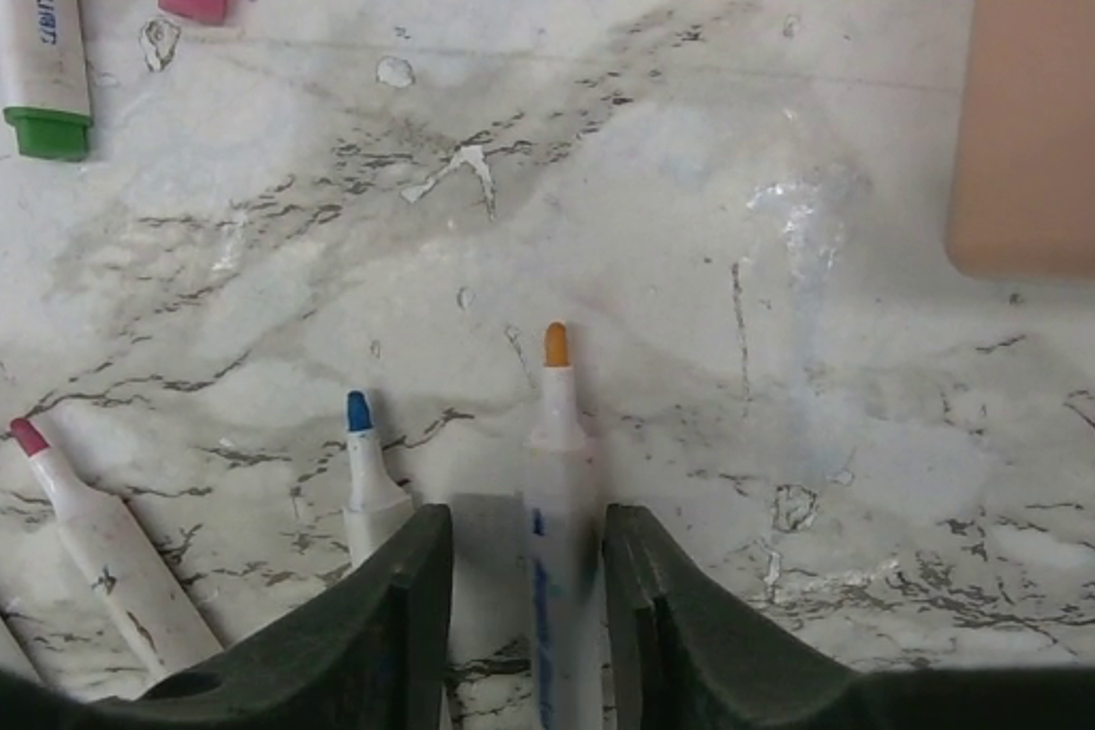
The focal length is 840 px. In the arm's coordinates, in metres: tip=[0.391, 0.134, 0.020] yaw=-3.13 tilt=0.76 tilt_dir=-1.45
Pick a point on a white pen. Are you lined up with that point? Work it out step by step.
White pen: pixel (558, 489)
Where the gripper would land if lowered straight down: (531, 521)
Gap right in the image ≈ 0.005 m
Gap up in the image ≈ 0.006 m
Image right, in the arm's axes = (cos(yaw), sin(yaw)) = (cos(-3.13), sin(-3.13)) = (-1.000, -0.012)
Image up, in the arm's axes = (-sin(yaw), cos(yaw)) = (0.012, -1.000)
Move = gap right × image right + gap up × image up = 0.005 × (-1.000, -0.012) + 0.006 × (0.012, -1.000) = (-0.005, -0.006) m
New position = tip + move = (0.391, 0.134) + (-0.005, -0.006) = (0.386, 0.128) m
Length of the move = √((-0.005)² + (-0.006)²) = 0.008 m
Lined up (within 0.02 m)? 0.008 < 0.02, so yes
